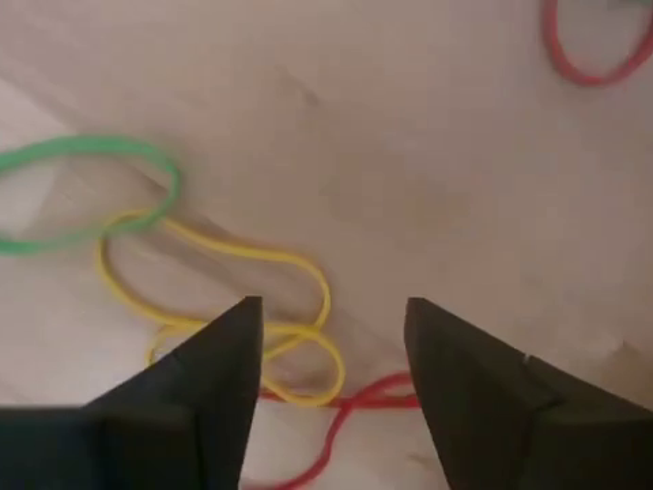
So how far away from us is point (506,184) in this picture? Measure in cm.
approx. 12.8 centimeters
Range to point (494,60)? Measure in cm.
approx. 11.6 centimeters
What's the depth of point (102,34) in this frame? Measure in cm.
approx. 10.9 centimeters
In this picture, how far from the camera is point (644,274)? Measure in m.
approx. 0.141 meters
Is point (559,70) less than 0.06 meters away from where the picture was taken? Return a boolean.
false
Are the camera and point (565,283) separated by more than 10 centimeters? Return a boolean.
true
